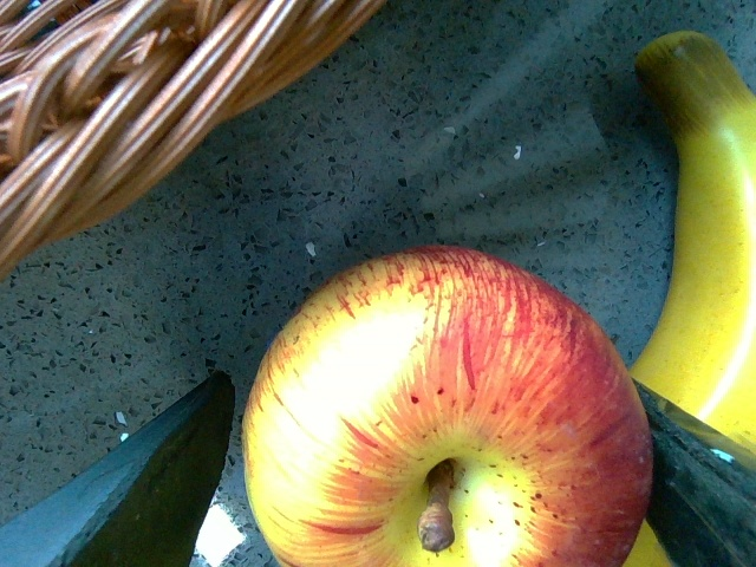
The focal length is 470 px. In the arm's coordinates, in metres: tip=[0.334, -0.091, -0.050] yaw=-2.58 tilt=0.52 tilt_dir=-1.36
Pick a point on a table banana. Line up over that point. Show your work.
Table banana: at (697, 360)
Going straight down, the gripper lands at: (418, 388)
Gap right in the image ≈ 0.068 m
Gap up in the image ≈ 0.006 m
Image right, in the arm's axes = (cos(yaw), sin(yaw)) = (cos(-2.58), sin(-2.58)) = (-0.846, -0.533)
Image up, in the arm's axes = (-sin(yaw), cos(yaw)) = (0.533, -0.846)
Move = gap right × image right + gap up × image up = 0.068 × (-0.846, -0.533) + 0.006 × (0.533, -0.846) = (-0.054, -0.041) m
New position = tip + move = (0.334, -0.091) + (-0.054, -0.041) = (0.280, -0.132) m
Length of the move = √((-0.054)² + (-0.041)²) = 0.068 m
Lined up before moving (within 0.02 m)? 0.068 ≥ 0.02, so no
